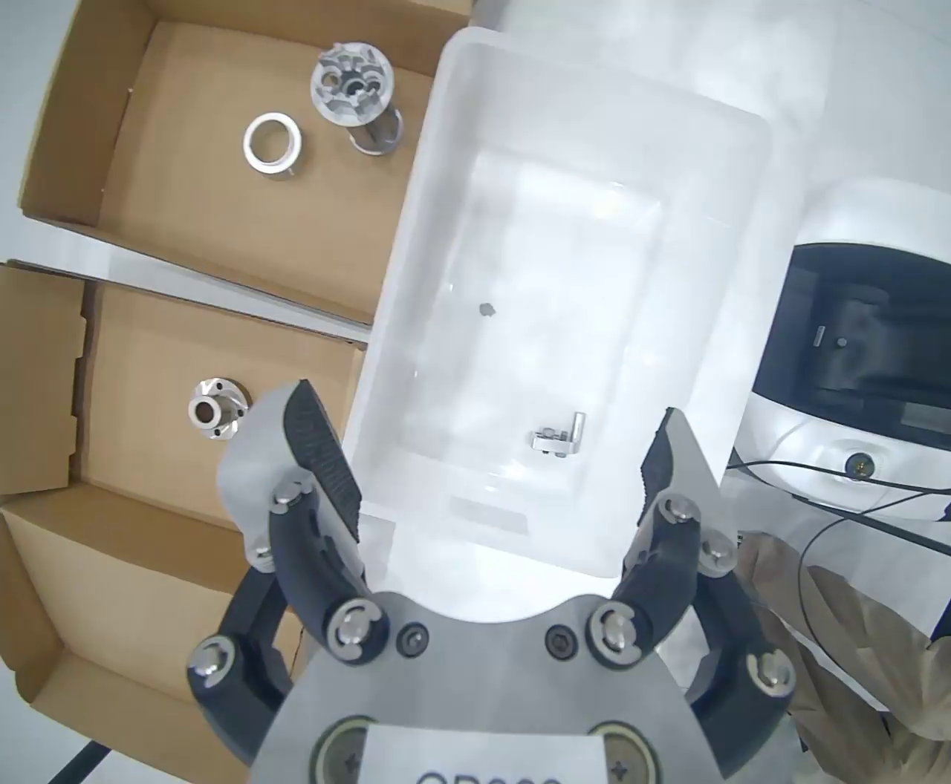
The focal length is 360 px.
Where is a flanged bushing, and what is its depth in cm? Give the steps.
Position in the image: (214, 409)
Edge pixels: (203, 433), (231, 380)
Apparent size = √((231 − 203)² + (433 − 380)²) = 60 px
Actual size ≈ 5.6 cm
Distance = focal length × actual size ÷ apparent size = 360 × 5.6 ÷ 60 = 33.6 cm
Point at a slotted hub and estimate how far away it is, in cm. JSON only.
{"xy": [355, 84], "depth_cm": 23.7}
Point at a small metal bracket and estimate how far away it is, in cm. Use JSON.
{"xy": [559, 436], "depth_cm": 31.5}
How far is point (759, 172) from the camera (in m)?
0.200
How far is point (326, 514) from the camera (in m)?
0.087
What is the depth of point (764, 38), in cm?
25.7
